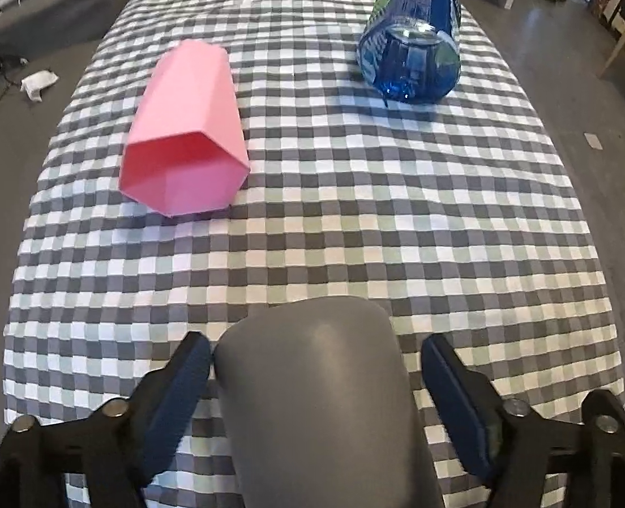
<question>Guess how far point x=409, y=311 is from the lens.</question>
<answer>16.9 cm</answer>
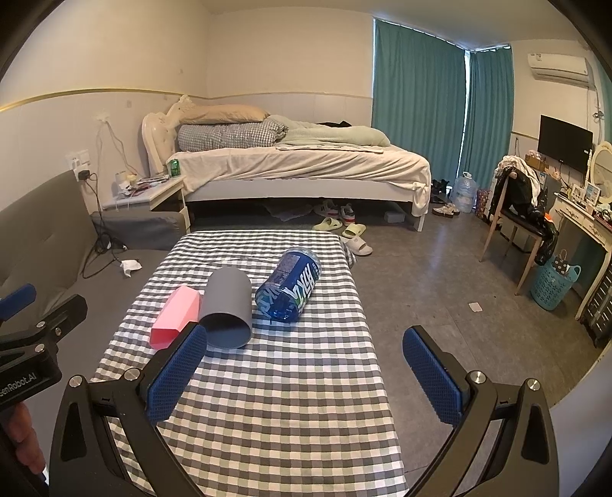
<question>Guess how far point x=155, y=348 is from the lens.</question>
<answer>24.2 cm</answer>
